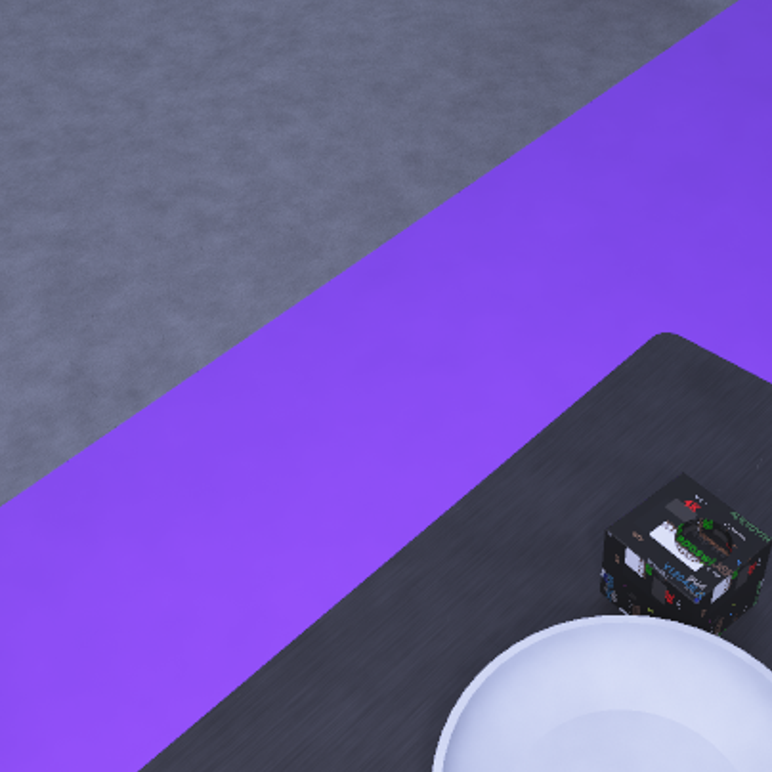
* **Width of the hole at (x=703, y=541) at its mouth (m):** 0.029
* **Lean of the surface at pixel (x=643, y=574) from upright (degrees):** 1
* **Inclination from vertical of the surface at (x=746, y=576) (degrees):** 1
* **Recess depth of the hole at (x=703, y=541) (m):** 0.009
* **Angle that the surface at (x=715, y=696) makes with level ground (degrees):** 46
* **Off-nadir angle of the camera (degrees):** 46
